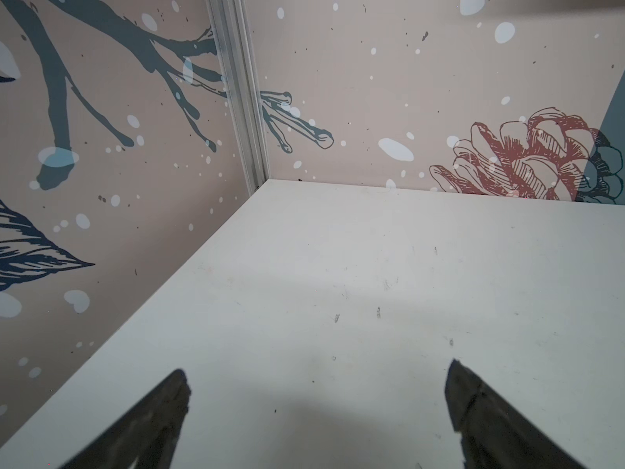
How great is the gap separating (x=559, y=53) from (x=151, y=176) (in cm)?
55.7

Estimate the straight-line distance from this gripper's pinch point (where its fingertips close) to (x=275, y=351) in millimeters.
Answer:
140

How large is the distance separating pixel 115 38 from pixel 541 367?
496 millimetres

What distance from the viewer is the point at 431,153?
17.48 inches

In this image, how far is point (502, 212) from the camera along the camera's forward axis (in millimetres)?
360

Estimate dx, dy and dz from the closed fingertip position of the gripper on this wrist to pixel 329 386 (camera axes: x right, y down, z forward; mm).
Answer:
(11, 58, 103)

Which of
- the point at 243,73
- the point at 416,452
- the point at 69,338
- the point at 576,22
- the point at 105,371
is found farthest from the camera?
the point at 243,73

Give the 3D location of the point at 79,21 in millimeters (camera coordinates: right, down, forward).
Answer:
(-225, -193, 255)

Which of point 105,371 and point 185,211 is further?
point 185,211

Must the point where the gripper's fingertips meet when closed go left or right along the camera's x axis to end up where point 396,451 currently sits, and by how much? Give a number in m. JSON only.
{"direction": "right", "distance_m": 0.050}

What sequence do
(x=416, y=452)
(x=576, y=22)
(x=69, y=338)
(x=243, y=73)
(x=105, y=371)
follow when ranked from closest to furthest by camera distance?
(x=416, y=452), (x=105, y=371), (x=69, y=338), (x=576, y=22), (x=243, y=73)

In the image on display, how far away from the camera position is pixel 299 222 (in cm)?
38.1

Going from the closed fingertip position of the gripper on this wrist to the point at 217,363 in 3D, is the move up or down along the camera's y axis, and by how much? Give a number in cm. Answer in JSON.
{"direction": "down", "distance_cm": 5.1}

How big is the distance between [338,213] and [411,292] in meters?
0.165

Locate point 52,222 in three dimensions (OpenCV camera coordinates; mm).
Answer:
(-244, -10, 252)

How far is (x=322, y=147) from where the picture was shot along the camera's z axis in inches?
19.71

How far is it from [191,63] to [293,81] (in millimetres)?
164

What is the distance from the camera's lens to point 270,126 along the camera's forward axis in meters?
0.514

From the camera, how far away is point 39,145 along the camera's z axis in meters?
0.238

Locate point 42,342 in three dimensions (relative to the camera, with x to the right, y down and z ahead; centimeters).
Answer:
(-25.4, 9.6, 25.5)

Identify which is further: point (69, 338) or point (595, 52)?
point (595, 52)

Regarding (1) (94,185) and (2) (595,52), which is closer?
(1) (94,185)

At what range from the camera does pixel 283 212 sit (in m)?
0.404

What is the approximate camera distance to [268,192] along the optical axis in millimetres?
462

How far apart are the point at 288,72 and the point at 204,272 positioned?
349 mm

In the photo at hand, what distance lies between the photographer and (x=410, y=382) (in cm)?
19.5

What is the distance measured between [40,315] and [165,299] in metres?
0.104
